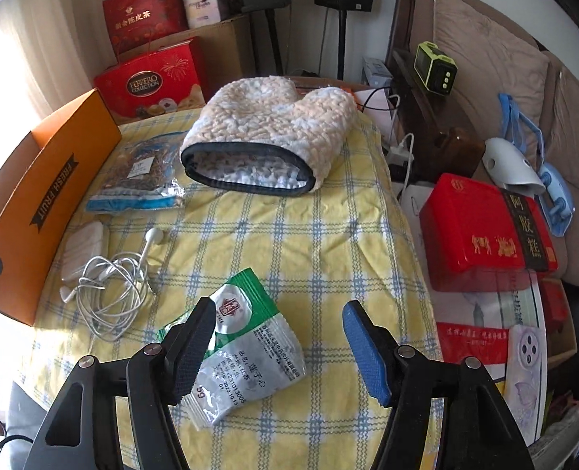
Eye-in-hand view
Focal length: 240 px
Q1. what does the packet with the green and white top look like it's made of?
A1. thin plastic film

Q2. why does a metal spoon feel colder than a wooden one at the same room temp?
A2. Metal conducts heat away from your hand faster than wood does.

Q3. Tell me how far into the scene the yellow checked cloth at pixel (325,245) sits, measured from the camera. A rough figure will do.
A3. 176 millimetres.

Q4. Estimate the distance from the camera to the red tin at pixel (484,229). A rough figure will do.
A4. 191 millimetres.

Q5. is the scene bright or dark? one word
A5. Bright

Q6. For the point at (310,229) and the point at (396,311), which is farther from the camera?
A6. The point at (310,229).

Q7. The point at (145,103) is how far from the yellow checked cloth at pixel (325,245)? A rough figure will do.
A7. 669 millimetres.

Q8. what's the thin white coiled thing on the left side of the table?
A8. It's a bundled-up white cable.

